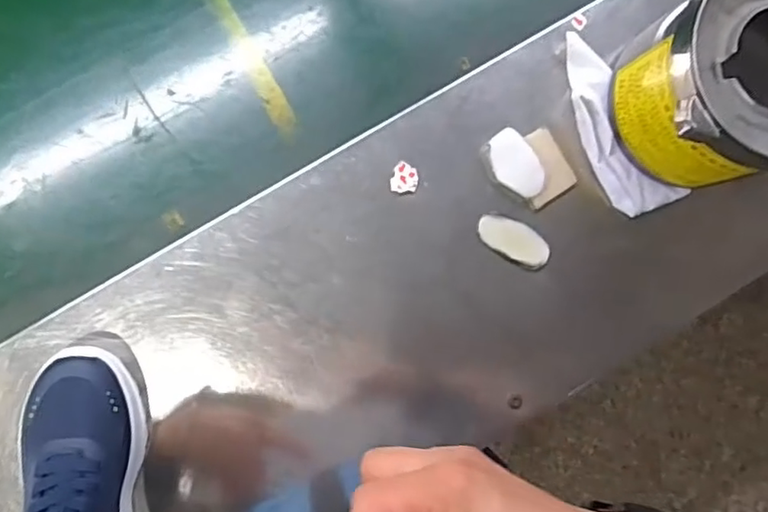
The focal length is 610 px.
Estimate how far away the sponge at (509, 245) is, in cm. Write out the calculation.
Edges: (478, 221), (549, 259)
True size ≈ 6.6 cm
Apparent size = √((549 - 478)² + (259 - 221)²) = 81 px
Distance from the camera = focal length × true size / apparent size = 610 × 6.6 / 81 = 49.7 cm
